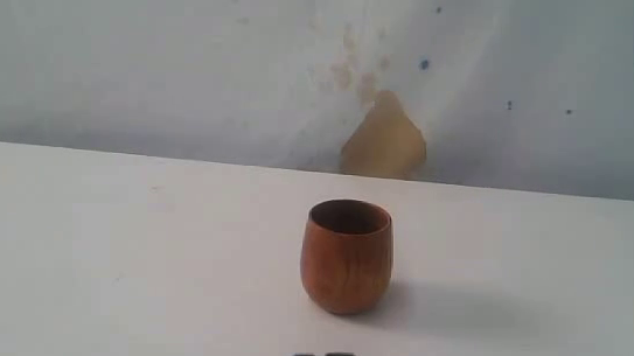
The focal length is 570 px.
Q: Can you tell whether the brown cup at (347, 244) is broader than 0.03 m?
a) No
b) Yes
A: b) Yes
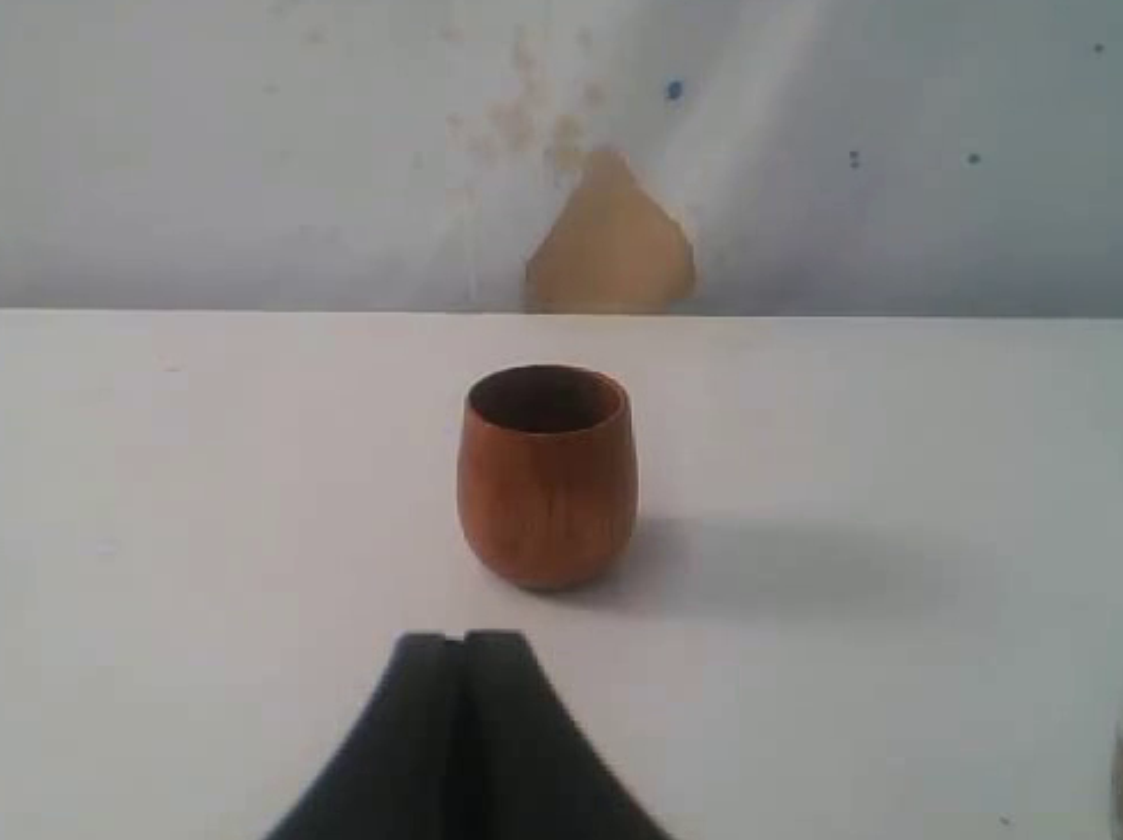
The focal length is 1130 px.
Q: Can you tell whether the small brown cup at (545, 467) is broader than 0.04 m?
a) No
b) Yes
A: b) Yes
